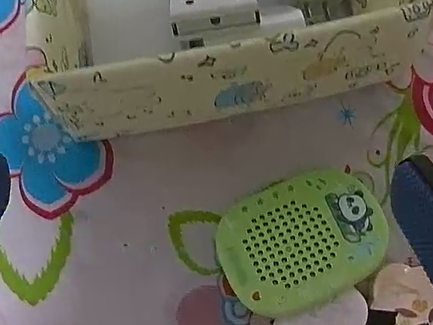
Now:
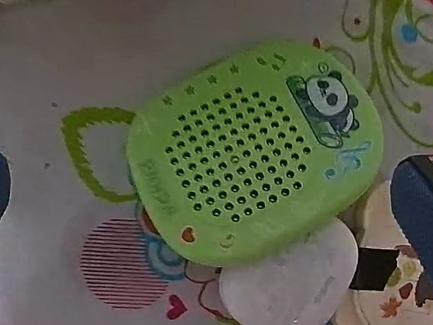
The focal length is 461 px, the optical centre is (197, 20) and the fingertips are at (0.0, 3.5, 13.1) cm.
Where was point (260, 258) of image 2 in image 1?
[301, 312]
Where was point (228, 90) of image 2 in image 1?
[285, 202]
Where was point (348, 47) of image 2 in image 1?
[370, 171]
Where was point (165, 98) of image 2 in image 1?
[242, 207]
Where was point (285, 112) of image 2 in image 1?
[323, 218]
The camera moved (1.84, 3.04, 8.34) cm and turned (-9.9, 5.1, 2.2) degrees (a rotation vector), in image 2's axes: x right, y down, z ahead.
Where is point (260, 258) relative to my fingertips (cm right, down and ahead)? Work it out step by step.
In image 1: (301, 312)
Lens distortion: too large to triangulate
Depth ~ 13.9 cm
Right of the camera ~ 2.1 cm
Down from the camera ~ 8.0 cm
From the fingertips = (right, down, depth) - fingertips = (2.1, 8.0, 13.9) - (0.0, 3.5, 13.1) = (2.1, 4.5, 0.8) cm
Is that point where the fingertips would close? no
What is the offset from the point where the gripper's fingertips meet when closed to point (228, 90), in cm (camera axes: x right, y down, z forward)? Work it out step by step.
In image 1: (285, 202)
Lens distortion: too large to triangulate
Depth ~ 17.3 cm
Right of the camera = (x - centre x) * depth / focal length = (228 - 197) * 17.3 / 461 = 1.2 cm
Down from the camera = (y - centre y) * depth / focal length = (90 - 20) * 17.3 / 461 = 2.6 cm
From the fingertips = (right, down, depth) - fingertips = (1.2, 2.6, 17.3) - (0.0, 3.5, 13.1) = (1.2, -0.9, 4.2) cm
Is that point where the fingertips would close? no
